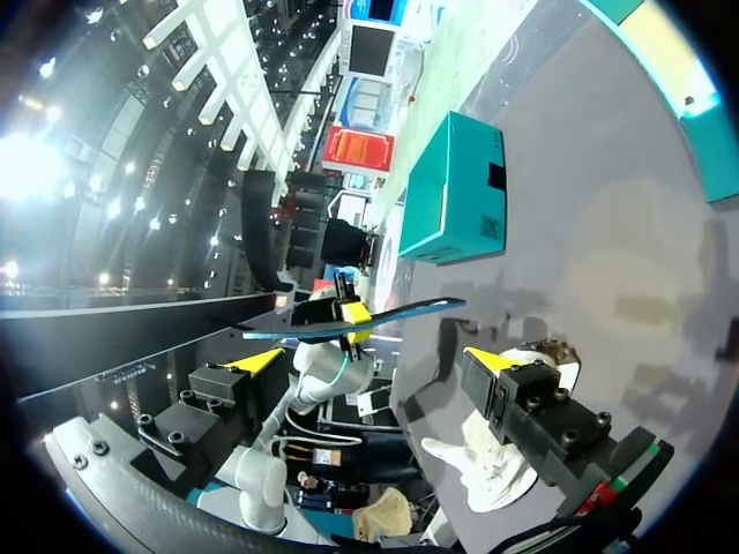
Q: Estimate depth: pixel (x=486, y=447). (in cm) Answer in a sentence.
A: Pixel (x=486, y=447) is at a depth of 20.0 centimetres.
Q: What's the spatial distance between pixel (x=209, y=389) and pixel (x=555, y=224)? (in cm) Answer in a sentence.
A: distance from pixel (x=209, y=389) to pixel (x=555, y=224) is roughly 42.3 centimetres
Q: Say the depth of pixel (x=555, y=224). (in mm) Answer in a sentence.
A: Pixel (x=555, y=224) lies at roughly 298 millimetres from the camera.
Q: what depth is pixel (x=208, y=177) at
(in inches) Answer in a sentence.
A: The distance between the lens and pixel (x=208, y=177) is 197.3 inches.
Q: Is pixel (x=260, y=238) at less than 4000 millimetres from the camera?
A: no
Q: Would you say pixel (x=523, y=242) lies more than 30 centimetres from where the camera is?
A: yes
